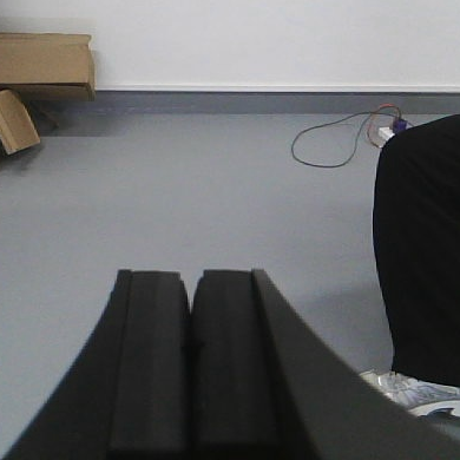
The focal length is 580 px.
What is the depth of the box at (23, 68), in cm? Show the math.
Real size ≈ 25.5 cm
Edges: (23, 33), (23, 98)
Size in pixels = 98 − 33 = 65 px
Distance from the camera = focal length × real size / size in pixels = 580 × 25.5 / 65 = 227.5 cm
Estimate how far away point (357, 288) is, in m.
1.518
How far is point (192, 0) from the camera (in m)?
2.277
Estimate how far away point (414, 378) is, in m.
1.154
